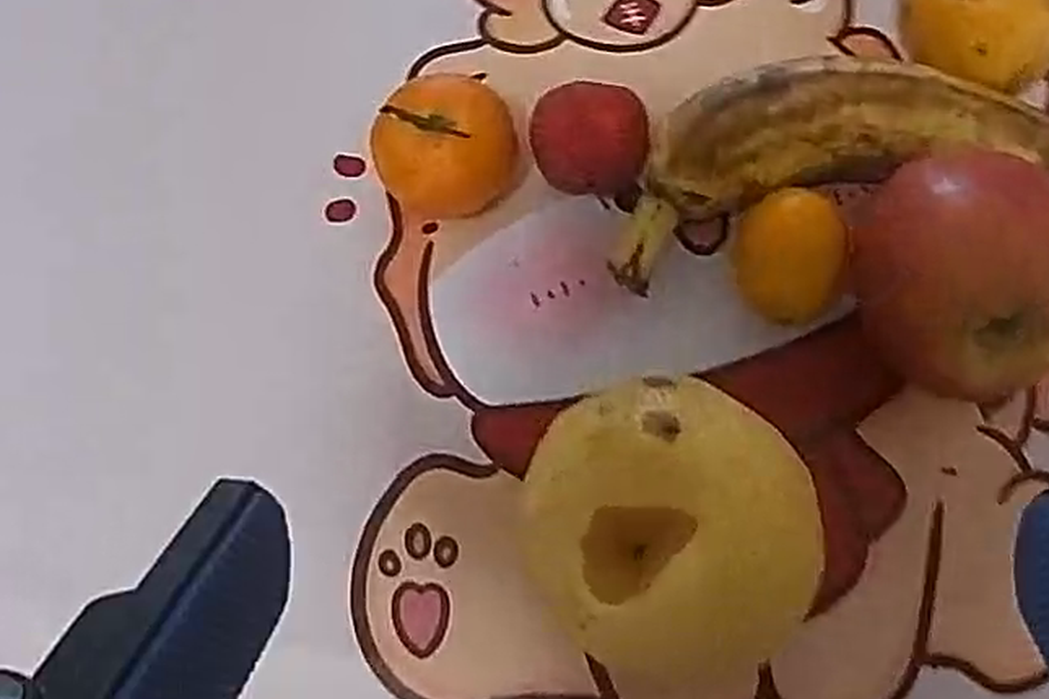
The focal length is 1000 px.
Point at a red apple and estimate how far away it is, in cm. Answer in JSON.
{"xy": [971, 270], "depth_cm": 23.9}
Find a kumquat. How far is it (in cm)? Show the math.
Position in the image: (786, 252)
Edge pixels: (787, 189), (787, 325)
Apparent size = 325 - 189 = 136 px
Real size ≈ 3.7 cm
Distance from the camera = focal length · real size / apparent size = 1000 · 3.7 / 136 = 27.2 cm
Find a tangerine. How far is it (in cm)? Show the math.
Position in the image: (443, 138)
Edge pixels: (369, 147), (522, 147)
Apparent size = 522 - 369 = 153 px
Real size ≈ 4.1 cm
Distance from the camera = focal length · real size / apparent size = 1000 · 4.1 / 153 = 26.8 cm
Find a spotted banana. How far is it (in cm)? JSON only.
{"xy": [856, 125], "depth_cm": 27.8}
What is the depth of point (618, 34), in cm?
31.6
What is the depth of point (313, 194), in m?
0.281
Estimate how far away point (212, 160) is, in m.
0.282
